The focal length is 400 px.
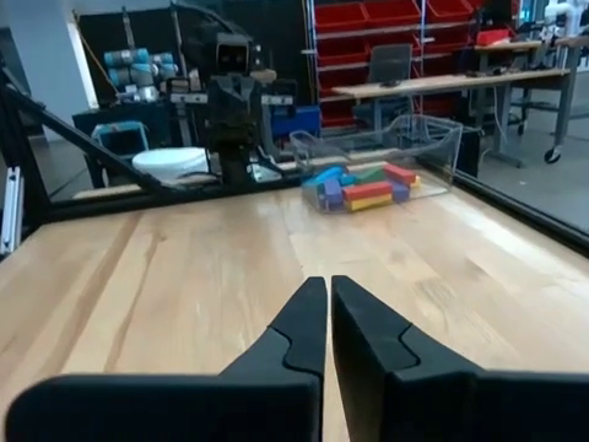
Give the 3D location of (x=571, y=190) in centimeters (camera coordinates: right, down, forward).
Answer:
(187.1, -20.3, 270.3)

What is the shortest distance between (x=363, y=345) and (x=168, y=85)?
0.541 m

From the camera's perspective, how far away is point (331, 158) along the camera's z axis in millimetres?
649

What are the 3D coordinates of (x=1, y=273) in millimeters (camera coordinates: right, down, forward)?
(-401, 72, 537)

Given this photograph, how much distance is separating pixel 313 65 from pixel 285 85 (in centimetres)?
346.7

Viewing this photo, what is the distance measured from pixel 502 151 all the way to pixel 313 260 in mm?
3531

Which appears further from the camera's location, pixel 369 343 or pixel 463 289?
pixel 463 289

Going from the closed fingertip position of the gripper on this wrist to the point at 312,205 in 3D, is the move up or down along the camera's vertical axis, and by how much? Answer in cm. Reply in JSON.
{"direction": "up", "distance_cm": 4.4}

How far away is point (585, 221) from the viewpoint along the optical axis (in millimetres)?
2265

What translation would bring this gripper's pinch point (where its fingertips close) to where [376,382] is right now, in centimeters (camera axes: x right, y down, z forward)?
(0.4, 0.8, -4.3)

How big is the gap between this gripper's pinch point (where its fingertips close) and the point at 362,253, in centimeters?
39.2

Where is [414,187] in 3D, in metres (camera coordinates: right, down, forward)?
(0.192, -0.054, 0.644)

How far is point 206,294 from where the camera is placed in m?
0.441

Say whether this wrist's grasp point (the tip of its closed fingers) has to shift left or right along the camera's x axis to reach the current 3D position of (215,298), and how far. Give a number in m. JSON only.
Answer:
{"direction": "left", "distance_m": 0.095}

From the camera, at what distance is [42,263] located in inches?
21.82

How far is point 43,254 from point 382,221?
1.634 ft

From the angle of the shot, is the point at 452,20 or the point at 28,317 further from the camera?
the point at 452,20

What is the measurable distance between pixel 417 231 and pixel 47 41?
509.0 centimetres

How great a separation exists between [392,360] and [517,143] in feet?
14.518

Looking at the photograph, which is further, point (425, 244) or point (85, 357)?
point (425, 244)

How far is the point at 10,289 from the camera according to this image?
1.621 feet

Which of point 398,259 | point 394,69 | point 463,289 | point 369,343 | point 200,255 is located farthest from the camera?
point 394,69

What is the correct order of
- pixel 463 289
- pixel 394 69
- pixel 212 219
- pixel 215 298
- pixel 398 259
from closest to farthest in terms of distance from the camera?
pixel 463 289, pixel 215 298, pixel 398 259, pixel 212 219, pixel 394 69

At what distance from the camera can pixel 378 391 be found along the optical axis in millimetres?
65

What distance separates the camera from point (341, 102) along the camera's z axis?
3868 millimetres

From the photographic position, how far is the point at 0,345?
1.273 ft

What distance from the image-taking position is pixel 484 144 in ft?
12.212
